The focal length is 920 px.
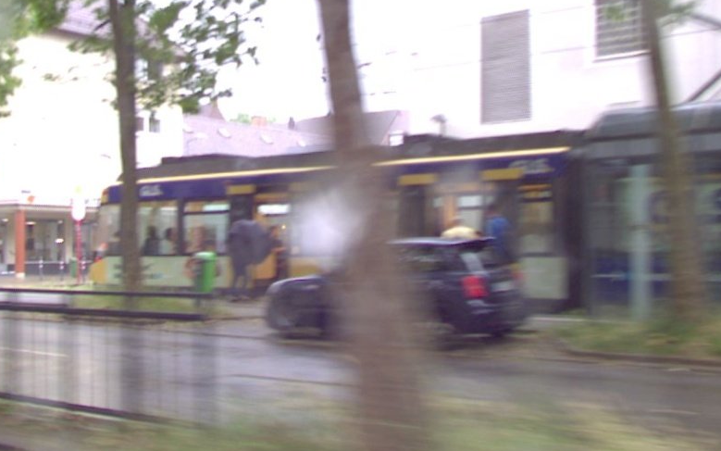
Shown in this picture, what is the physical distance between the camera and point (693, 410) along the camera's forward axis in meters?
10.8

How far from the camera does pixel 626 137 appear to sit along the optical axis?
12.5 meters

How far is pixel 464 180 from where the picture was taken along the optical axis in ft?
54.8

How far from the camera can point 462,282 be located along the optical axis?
38.7 feet

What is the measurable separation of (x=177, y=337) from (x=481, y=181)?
596cm

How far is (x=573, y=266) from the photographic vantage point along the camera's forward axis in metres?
15.3

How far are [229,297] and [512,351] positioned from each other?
7847mm

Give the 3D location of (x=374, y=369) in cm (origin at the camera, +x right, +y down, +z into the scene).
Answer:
(14, 157, 1043)

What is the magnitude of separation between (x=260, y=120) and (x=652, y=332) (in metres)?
62.6

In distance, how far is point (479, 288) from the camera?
11.7 meters

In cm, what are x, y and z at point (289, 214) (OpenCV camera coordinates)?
(-145, -22, 1831)

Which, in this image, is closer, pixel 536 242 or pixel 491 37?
pixel 536 242

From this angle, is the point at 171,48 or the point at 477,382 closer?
the point at 477,382

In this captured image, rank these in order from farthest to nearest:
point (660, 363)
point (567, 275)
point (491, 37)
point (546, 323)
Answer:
point (491, 37) → point (567, 275) → point (546, 323) → point (660, 363)

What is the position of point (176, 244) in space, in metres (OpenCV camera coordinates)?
(-4.16, 0.41, 20.42)

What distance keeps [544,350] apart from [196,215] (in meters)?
13.1

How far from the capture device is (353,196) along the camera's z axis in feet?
57.5

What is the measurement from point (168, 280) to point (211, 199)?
7.06 ft

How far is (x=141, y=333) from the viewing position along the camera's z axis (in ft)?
48.9

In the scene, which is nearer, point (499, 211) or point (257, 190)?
point (499, 211)

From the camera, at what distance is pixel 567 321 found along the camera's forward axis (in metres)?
14.2

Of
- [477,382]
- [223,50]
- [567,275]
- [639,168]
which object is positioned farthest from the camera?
[223,50]

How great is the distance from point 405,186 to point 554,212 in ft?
9.18
